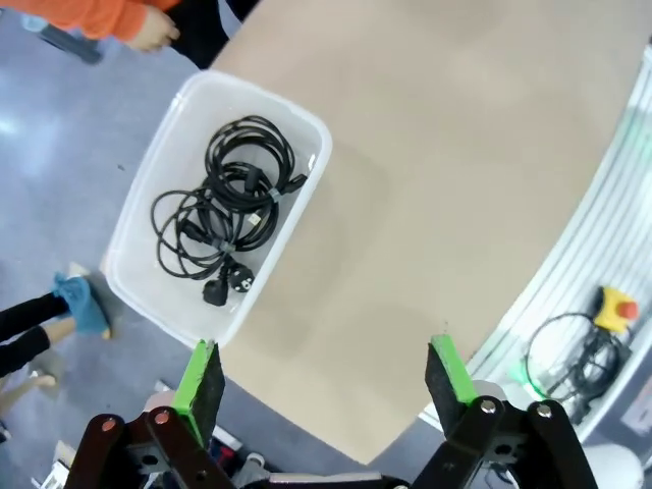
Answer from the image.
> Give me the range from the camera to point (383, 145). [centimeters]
Close to 51.3 cm.
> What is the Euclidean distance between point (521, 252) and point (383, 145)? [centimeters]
The distance is about 26.4 cm.
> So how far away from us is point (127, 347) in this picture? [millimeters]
1638 mm.
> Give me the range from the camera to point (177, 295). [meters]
The depth is 0.534 m.
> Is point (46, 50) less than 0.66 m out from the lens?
no
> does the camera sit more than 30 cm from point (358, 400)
yes
